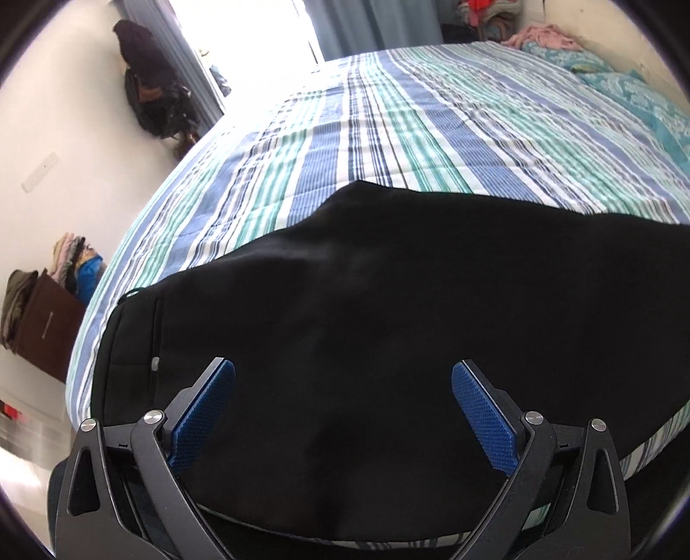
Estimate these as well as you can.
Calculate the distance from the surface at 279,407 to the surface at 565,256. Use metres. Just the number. 0.222
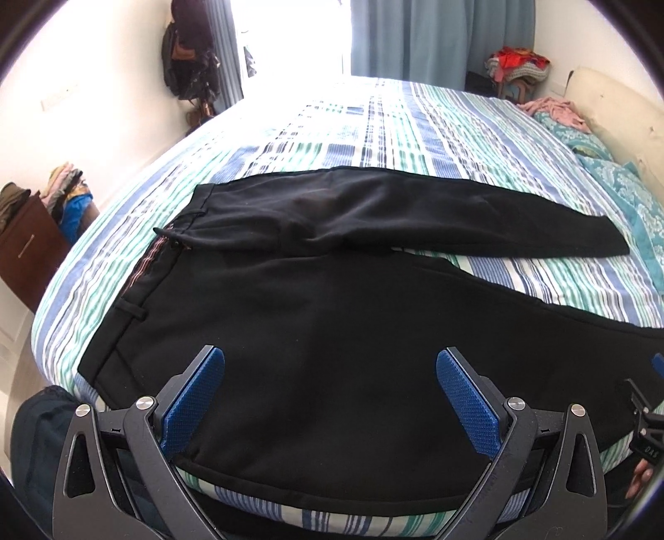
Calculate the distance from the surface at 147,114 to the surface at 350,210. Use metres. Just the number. 2.280
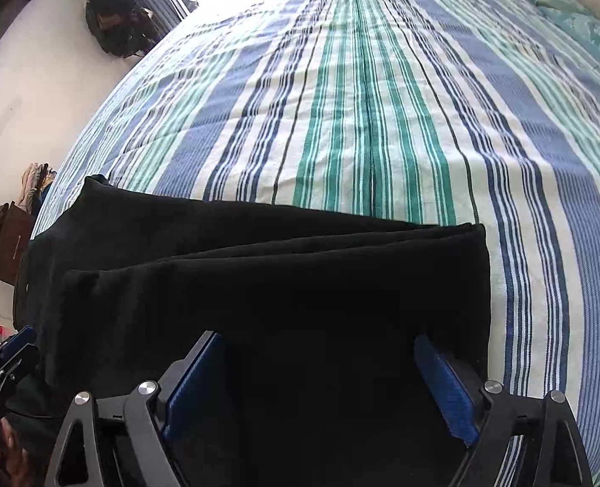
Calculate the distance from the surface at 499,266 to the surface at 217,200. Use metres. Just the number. 0.172
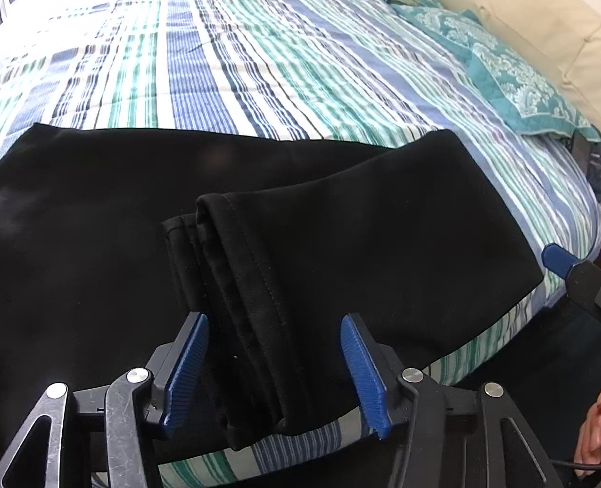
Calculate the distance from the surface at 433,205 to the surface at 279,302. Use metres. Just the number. 0.134
